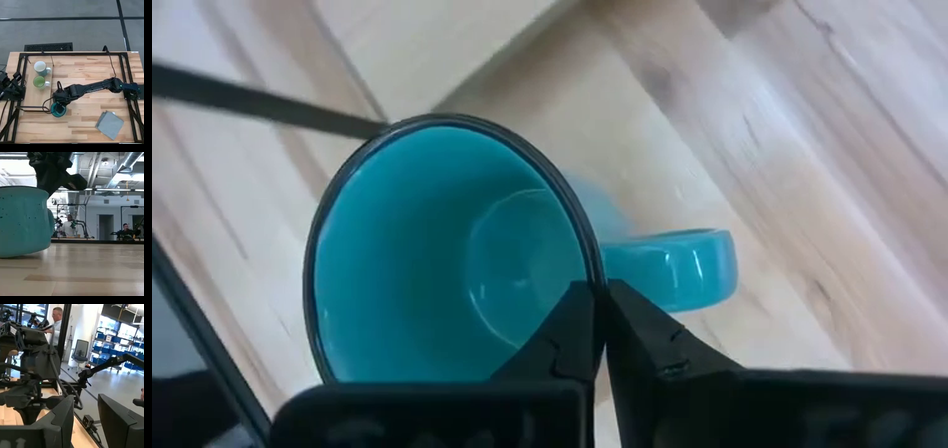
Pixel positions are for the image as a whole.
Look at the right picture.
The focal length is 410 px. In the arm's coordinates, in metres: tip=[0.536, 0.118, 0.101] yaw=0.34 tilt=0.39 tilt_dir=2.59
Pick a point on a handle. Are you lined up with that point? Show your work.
Handle: at (681, 269)
Where the gripper would land: (622, 250)
Gap right in the picture ≈ 0.023 m
Gap up in the picture ≈ 0.006 m (measured parallel to the ground, though from here the point appears below the landing spot)
Picture right, in the arm's axes = (cos(yaw), sin(yaw)) = (cos(0.34), sin(0.34)) = (0.943, 0.333)
Picture up, in the arm's axes = (-sin(yaw), cos(yaw)) = (-0.333, 0.943)
Move = gap right · picture right + gap up · picture up = 0.023 · (0.943, 0.333) + 0.006 · (-0.333, 0.943) = (0.020, 0.013) m
New position = tip + move = (0.536, 0.118) + (0.020, 0.013) = (0.556, 0.131) m
Length of the move = √(0.020² + 0.013²) = 0.024 m
Lined up (within 0.02 m)? 0.024 ≥ 0.02, so no
